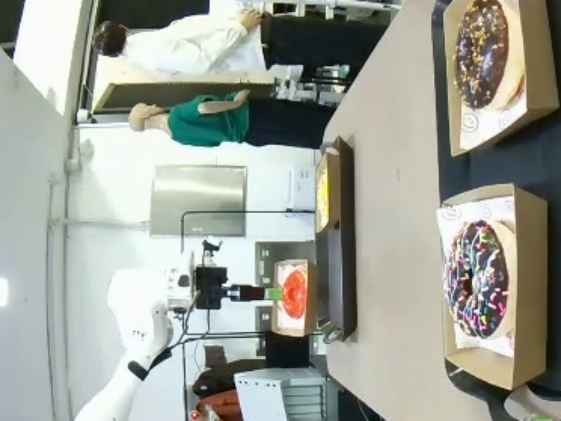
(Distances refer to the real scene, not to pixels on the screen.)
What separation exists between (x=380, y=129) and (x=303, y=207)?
387.2cm

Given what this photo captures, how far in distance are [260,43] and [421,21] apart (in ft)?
6.404

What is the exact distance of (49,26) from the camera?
14.019 ft

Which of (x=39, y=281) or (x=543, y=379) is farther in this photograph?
(x=39, y=281)

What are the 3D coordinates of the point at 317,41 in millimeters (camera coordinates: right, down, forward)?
(155, -795, 2490)

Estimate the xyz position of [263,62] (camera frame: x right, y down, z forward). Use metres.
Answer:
(-0.096, -0.721, 2.614)

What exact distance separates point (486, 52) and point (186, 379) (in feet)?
14.053

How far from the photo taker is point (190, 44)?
2.451 meters

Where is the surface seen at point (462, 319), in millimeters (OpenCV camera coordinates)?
(148, 88, 424)

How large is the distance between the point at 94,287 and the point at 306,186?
78.31 inches

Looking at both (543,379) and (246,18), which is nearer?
(543,379)

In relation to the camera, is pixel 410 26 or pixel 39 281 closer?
pixel 410 26

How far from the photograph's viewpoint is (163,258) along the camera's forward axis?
4.465 meters

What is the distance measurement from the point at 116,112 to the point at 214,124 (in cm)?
208.4

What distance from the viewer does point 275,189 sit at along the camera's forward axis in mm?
4707

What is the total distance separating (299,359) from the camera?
2.619 metres

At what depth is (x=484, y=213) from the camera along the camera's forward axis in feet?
1.290

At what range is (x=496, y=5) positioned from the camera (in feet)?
1.237

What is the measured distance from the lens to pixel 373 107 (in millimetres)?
865

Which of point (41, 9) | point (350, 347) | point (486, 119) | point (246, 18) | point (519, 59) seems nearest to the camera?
point (519, 59)

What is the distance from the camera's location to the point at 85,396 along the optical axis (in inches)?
162.52

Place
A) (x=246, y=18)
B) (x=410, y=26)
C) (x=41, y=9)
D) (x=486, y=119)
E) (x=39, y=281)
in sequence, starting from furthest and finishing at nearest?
(x=41, y=9), (x=39, y=281), (x=246, y=18), (x=410, y=26), (x=486, y=119)

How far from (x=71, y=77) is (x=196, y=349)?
2.505 m
